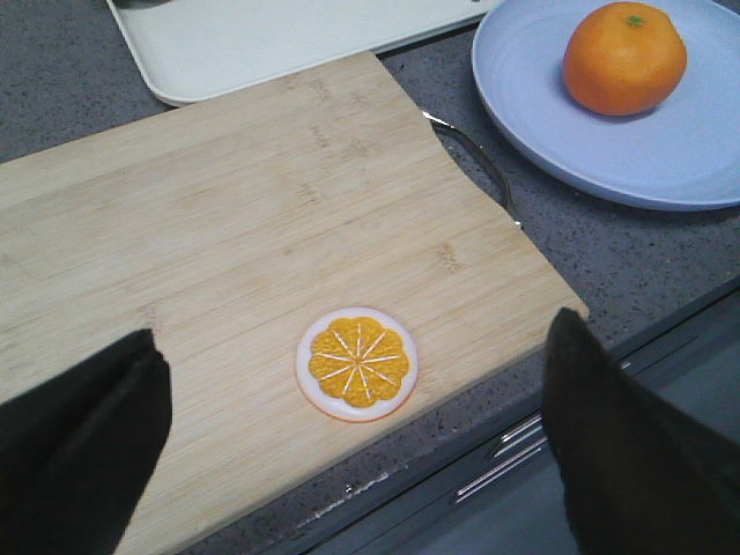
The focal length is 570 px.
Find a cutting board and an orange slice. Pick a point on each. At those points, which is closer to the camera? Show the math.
Cutting board: at (224, 220), depth ≈ 31.8 cm
Orange slice: at (359, 359), depth ≈ 27.1 cm
Comparison: 27.1 < 31.8
Closer: orange slice
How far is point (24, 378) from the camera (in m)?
0.263
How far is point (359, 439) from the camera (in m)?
0.253
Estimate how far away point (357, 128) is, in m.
0.363
